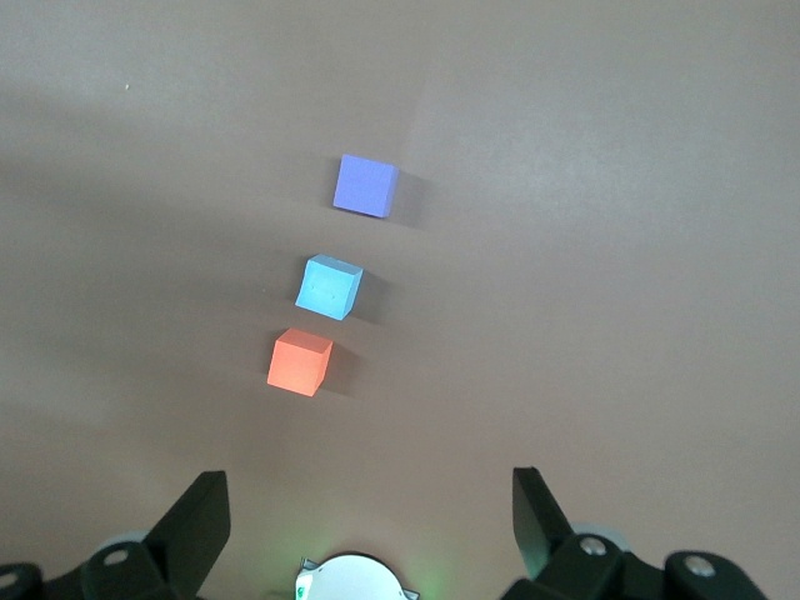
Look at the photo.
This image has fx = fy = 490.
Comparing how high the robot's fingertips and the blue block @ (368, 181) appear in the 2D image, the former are lower.
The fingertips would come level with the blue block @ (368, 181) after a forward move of 41 centimeters.
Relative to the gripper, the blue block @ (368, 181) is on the left.
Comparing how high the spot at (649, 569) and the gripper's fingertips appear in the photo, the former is lower.
